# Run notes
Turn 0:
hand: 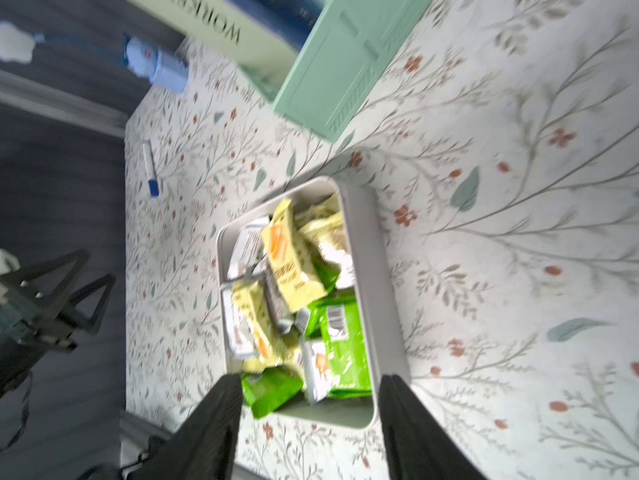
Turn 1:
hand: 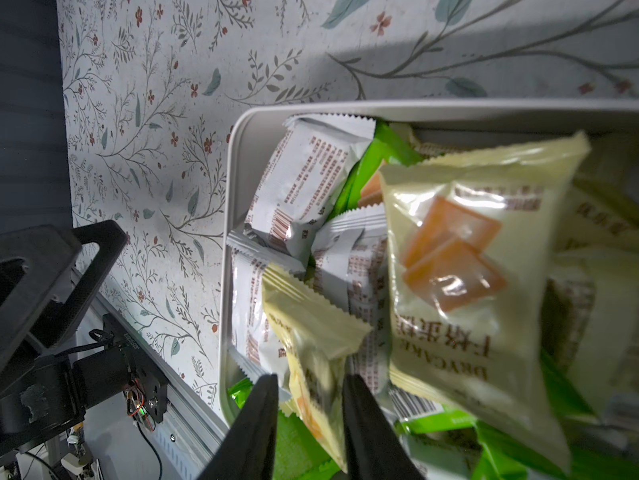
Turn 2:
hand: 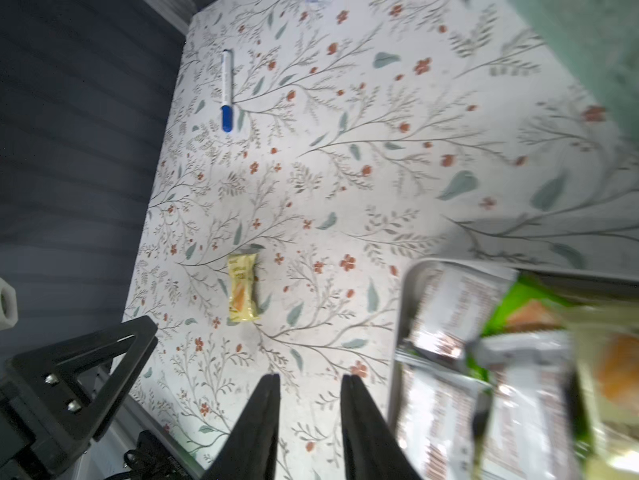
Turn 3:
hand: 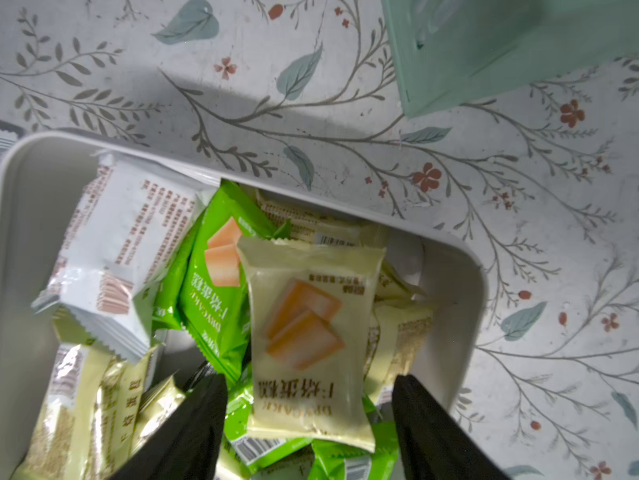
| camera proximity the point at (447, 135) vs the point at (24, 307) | The point at (24, 307). |
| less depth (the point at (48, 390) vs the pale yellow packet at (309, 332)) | The pale yellow packet at (309, 332). |
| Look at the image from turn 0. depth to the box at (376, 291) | 230mm. |
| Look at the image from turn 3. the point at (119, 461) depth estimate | 125mm. |
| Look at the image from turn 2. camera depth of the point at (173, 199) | 498mm. |
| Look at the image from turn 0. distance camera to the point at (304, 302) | 238mm. |
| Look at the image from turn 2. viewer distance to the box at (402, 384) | 196mm. |
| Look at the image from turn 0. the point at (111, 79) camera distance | 663mm. |
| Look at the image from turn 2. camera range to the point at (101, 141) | 493mm. |
